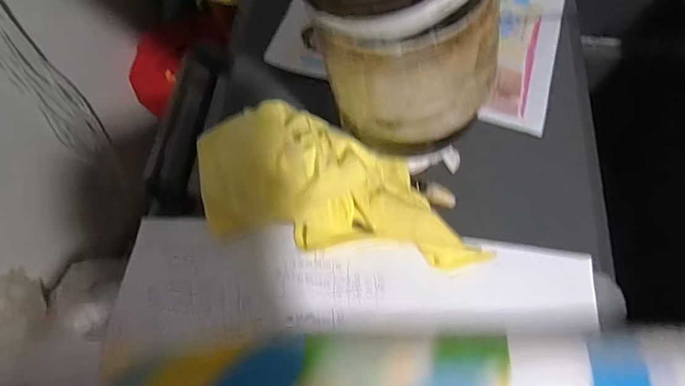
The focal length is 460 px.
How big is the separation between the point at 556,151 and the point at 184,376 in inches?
15.32

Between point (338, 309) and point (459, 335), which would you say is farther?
point (338, 309)

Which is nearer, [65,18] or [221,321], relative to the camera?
[221,321]

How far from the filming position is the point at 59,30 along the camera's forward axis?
3.327 ft

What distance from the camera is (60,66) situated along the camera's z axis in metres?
1.042

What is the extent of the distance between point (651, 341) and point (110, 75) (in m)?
1.229

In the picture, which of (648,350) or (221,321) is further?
(221,321)

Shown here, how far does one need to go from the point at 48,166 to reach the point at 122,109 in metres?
0.234

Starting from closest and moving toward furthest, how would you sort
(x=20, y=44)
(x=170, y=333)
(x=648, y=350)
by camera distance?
(x=648, y=350), (x=170, y=333), (x=20, y=44)

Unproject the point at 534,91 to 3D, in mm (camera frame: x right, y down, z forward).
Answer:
(196, -104, 481)

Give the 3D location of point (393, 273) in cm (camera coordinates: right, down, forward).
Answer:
(4.3, 6.9, 39.3)

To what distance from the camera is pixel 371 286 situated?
390 millimetres

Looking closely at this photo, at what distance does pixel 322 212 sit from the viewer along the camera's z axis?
0.388 m

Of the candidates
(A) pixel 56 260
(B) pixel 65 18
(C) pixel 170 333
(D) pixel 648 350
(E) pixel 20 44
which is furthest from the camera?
(A) pixel 56 260

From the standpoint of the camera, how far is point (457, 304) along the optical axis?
38.7 centimetres

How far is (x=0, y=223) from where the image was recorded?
1.089 meters

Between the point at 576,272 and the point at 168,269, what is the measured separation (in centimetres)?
36.1

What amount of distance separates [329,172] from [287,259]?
0.305 feet

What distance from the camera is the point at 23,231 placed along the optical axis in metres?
1.141

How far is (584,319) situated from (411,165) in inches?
7.70

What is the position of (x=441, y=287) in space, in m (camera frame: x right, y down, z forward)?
(0.082, 0.079, 0.389)

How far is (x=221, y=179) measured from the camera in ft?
1.322

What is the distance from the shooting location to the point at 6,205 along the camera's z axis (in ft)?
3.560
